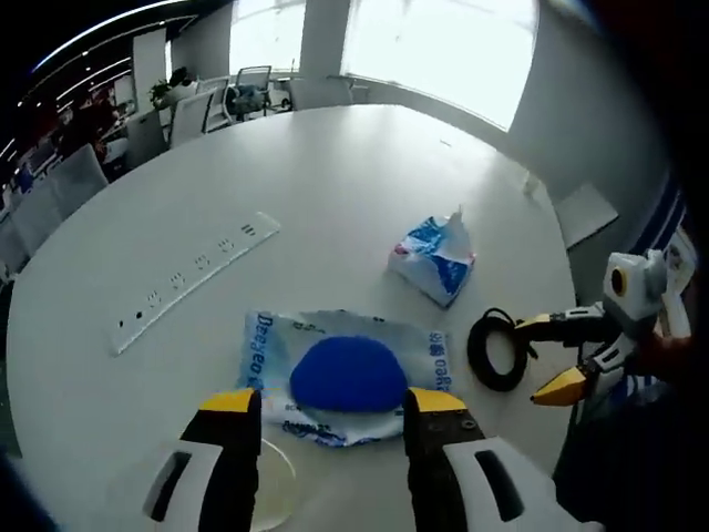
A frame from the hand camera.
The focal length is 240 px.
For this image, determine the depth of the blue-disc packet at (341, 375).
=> Estimated at 0.202 m.
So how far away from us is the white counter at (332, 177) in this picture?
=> About 0.412 m.
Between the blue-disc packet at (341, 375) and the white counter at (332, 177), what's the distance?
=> Best guess: 0.351 m.
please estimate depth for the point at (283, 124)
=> Estimated at 0.600 m.
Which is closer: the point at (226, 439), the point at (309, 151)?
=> Should be the point at (226, 439).
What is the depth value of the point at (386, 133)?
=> Roughly 0.597 m.
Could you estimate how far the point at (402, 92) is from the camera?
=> 1.587 m or so.
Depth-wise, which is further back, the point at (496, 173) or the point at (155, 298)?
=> The point at (496, 173) is more distant.
